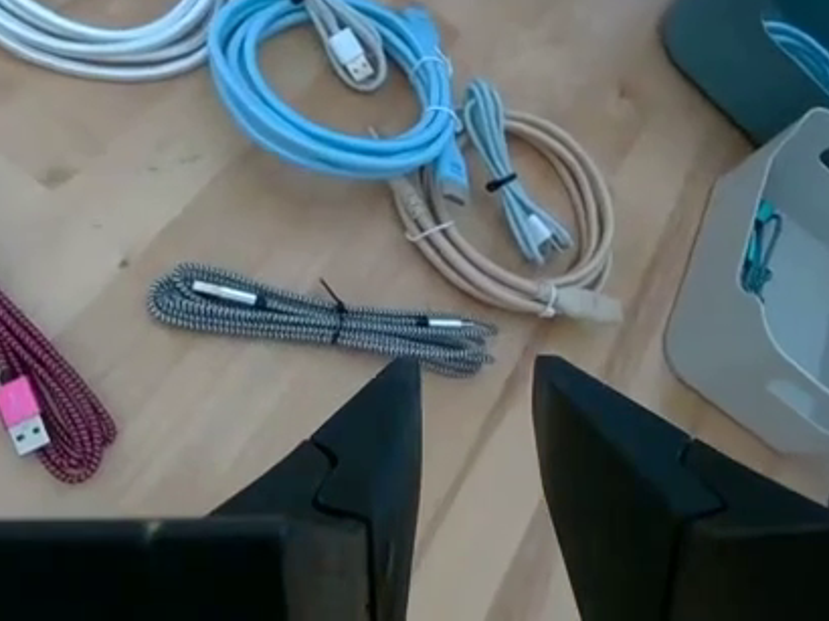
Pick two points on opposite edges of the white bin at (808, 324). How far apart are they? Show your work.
True span: about 21.9 cm
Endpoints: (802, 451), (820, 110)
Span in the image = sqrt((820 - 802)^2 + (451 - 110)^2) = 341 px
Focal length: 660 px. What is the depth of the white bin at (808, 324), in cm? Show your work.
Distance = focal length * true span / span in the image = 660 * 21.9 / 341 = 42.4 cm
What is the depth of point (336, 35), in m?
0.367
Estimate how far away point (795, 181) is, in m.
0.468
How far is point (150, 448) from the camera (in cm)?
27.8
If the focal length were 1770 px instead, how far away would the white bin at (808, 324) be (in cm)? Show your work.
Distance = focal length * true span / span in the image = 1770 * 21.9 / 341 = 113.7 cm
